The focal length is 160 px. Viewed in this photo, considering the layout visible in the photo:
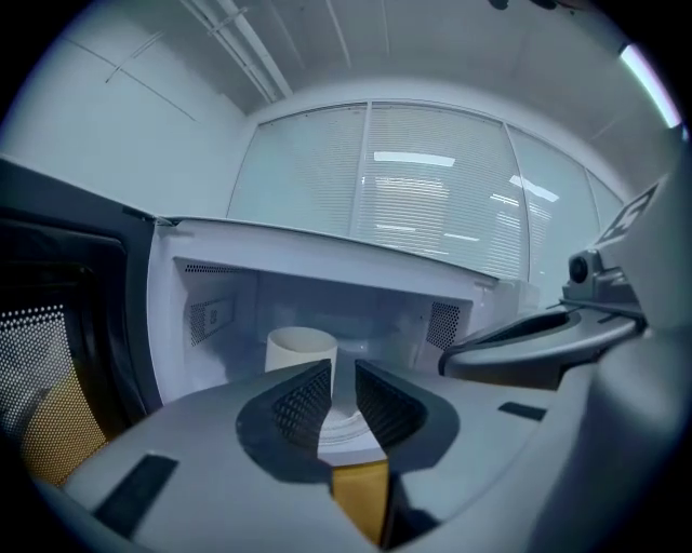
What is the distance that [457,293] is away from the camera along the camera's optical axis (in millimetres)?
145

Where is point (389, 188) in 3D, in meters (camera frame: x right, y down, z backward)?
(0.267, -0.545, -0.901)

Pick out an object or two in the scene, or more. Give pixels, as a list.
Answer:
- cup [301,349]

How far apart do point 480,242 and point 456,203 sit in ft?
0.875

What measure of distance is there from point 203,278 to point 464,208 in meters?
1.148

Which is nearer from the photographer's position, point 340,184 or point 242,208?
point 340,184

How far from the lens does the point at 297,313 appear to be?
391 mm

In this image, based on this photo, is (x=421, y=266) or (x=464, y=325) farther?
(x=464, y=325)

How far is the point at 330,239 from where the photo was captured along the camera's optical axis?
0.377ft

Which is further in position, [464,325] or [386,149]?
[386,149]

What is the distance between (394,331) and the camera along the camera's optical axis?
30.1cm

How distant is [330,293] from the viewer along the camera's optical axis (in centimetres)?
40.0

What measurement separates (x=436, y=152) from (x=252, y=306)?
1.303 metres

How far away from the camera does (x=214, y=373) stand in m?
0.182

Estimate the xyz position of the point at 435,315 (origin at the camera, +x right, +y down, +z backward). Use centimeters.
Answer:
(12.3, 5.3, -20.6)

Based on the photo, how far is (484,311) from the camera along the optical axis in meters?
0.154

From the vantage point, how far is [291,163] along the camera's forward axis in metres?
1.081

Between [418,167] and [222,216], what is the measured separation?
160.2 cm
